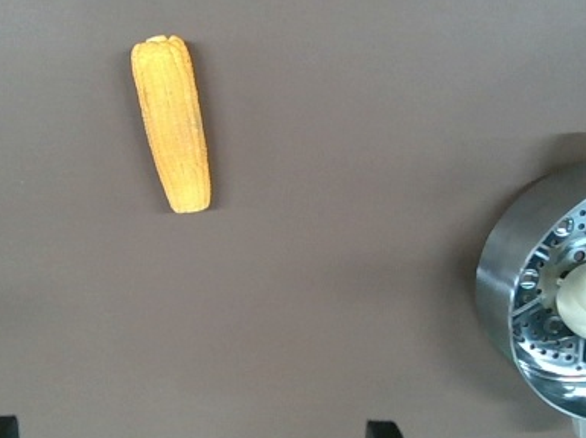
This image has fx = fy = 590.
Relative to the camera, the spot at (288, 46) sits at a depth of 20.8 inches.
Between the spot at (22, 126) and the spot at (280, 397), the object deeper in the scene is the spot at (280, 397).
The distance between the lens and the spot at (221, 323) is 23.3 inches.
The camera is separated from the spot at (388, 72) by 21.4 inches.
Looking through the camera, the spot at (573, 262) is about 23.9 inches away.
